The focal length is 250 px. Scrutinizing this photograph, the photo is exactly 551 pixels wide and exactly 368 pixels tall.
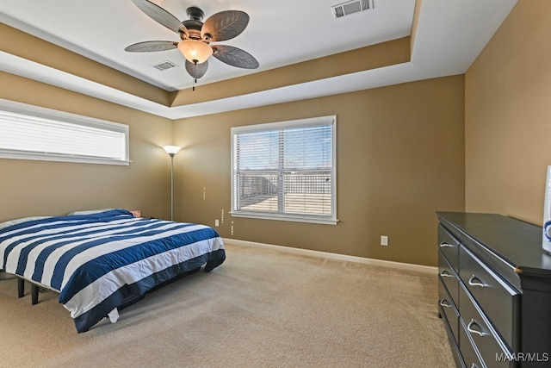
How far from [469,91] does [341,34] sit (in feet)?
5.21

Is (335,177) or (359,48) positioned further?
(335,177)

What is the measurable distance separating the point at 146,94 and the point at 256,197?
246 centimetres

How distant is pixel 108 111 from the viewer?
4047 mm

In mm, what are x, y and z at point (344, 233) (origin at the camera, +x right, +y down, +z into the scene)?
(1020, 735, 3678)

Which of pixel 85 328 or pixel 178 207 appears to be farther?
pixel 178 207

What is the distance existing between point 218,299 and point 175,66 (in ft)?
10.1

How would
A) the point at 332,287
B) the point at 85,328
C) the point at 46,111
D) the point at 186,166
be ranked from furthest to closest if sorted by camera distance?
the point at 186,166 → the point at 46,111 → the point at 332,287 → the point at 85,328

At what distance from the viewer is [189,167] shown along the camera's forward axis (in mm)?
5043

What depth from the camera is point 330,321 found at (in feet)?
6.84

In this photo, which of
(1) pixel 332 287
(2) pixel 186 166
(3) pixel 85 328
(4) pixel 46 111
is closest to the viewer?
(3) pixel 85 328

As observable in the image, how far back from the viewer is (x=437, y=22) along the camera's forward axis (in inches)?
80.5

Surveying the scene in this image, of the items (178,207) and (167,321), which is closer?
(167,321)

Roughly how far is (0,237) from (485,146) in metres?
4.93

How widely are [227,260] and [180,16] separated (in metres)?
2.99

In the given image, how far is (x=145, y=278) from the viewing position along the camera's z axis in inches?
89.4

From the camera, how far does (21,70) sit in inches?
117

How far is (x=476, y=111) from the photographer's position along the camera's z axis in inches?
102

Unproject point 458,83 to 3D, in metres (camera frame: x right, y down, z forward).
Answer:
(2.20, -1.21, 3.00)

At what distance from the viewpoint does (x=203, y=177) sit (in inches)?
194

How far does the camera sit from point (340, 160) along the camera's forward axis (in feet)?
12.1

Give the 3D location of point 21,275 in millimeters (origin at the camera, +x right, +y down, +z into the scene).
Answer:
(-2279, 820, 2246)

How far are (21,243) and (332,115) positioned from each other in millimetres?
3865
